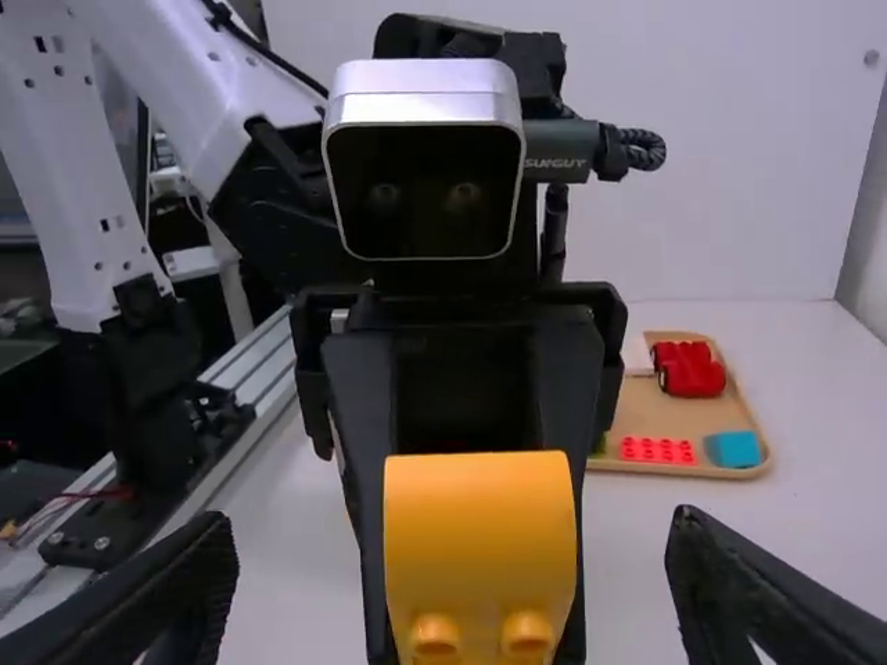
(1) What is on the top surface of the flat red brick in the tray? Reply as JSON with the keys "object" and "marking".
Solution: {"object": "flat red brick", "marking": "rows of raised round studs"}
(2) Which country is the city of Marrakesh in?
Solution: Morocco
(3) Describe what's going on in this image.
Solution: A black robot gripper with a camera mounted above it holds a yellow-orange object over a white table, with a tray of colourful toys behind it.
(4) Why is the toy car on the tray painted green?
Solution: The toy car on the tray is red, not green.
